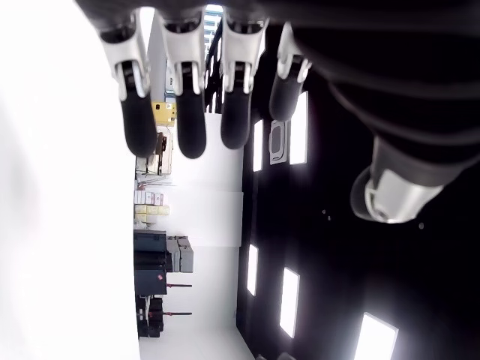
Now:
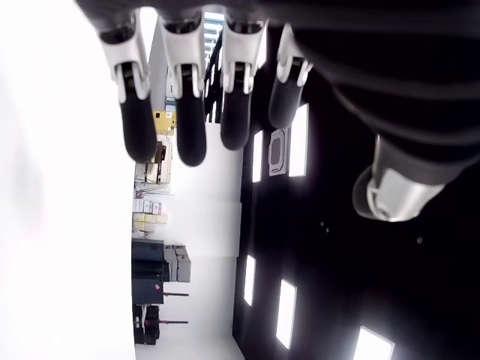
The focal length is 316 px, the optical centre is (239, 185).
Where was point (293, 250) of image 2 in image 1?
[295, 238]
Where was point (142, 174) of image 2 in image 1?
[143, 165]
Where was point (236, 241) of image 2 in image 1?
[238, 230]
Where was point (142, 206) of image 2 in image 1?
[144, 198]
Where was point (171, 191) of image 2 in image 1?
[172, 182]
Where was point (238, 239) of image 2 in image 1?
[240, 229]
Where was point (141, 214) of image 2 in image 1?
[143, 206]
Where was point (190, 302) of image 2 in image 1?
[193, 293]
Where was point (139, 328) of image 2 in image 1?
[143, 321]
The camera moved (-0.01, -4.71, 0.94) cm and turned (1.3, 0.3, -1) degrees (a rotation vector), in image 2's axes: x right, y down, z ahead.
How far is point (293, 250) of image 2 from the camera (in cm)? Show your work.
In image 1: (295, 238)
Lens distortion: small
With the camera's turn undone = (295, 238) rotated by (-1.3, -0.3, 1) degrees = (293, 246)
Disparity in y = 246 - 250 = -4 px, too small to triangulate
Depth by eye ≈ 376.1 cm
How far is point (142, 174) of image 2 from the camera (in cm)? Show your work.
In image 1: (143, 165)
Lens distortion: small
With the camera's turn undone = (143, 165) rotated by (-1.3, -0.3, 1) degrees = (142, 170)
Disparity in y = 170 - 174 = -4 px, too small to triangulate
Depth by eye ≈ 402.6 cm
